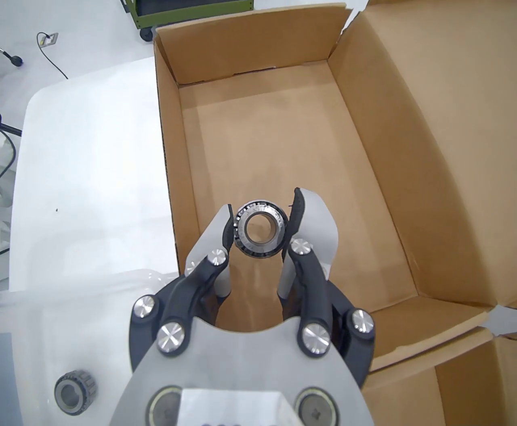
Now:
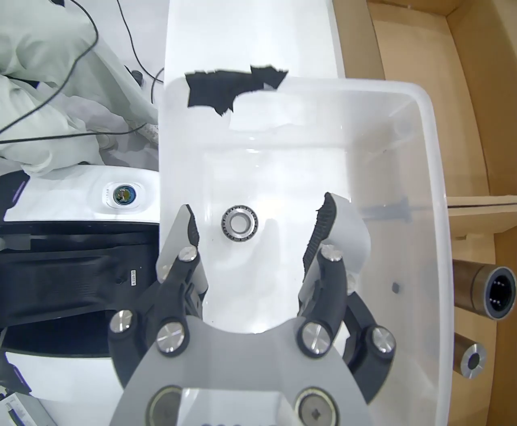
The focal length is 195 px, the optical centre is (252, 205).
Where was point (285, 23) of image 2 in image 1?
[123, 135]
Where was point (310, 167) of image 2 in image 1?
hidden
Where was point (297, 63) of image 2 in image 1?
[135, 181]
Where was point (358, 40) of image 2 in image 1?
[173, 153]
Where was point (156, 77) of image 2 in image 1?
hidden
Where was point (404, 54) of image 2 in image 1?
[266, 132]
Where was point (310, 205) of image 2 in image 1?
hidden
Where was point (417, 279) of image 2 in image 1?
out of view
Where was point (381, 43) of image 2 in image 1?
[234, 128]
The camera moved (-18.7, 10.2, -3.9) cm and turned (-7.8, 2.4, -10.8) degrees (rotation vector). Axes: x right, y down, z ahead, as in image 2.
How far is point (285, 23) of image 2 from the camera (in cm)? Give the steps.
Same point in image 1: (123, 135)
Lens distortion: too large to triangulate
Depth by eye ≈ 24.4 cm
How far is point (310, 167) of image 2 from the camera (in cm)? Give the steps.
Same point in image 1: hidden, so can't triangulate
Depth by eye ≈ 22.5 cm
